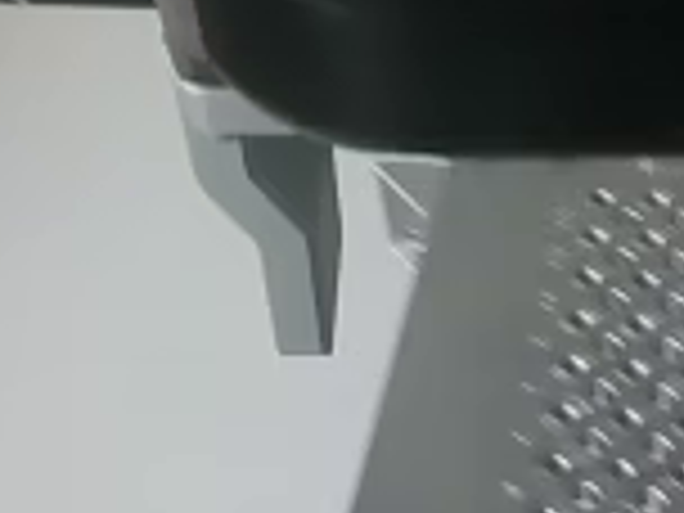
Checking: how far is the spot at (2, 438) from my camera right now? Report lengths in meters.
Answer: It's 1.4 m away.
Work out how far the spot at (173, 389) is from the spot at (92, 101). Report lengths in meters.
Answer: My estimate is 0.5 m.
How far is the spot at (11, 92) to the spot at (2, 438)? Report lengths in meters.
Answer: I'd say 0.6 m.
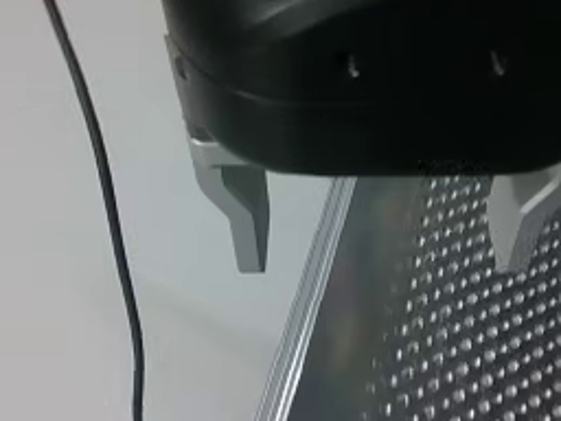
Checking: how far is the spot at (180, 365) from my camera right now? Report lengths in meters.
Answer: It's 0.4 m away.
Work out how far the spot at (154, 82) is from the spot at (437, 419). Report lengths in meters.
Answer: My estimate is 0.3 m.
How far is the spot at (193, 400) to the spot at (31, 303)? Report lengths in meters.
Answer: I'd say 0.1 m.
